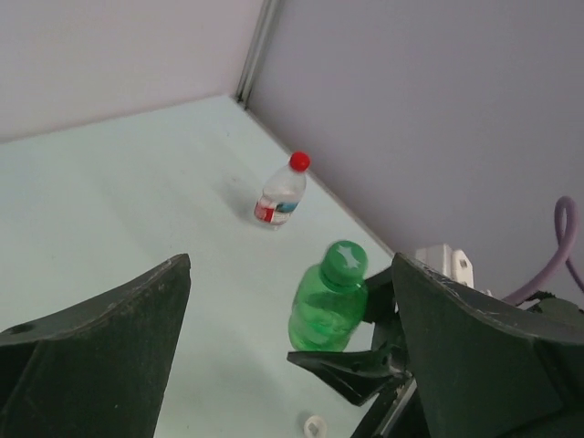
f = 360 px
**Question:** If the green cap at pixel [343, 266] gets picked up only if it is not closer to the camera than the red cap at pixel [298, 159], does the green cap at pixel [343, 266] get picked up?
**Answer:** no

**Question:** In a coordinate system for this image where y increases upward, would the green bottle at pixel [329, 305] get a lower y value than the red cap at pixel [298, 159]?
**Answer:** yes

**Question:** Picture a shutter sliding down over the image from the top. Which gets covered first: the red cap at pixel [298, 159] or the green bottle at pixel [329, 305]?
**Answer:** the red cap

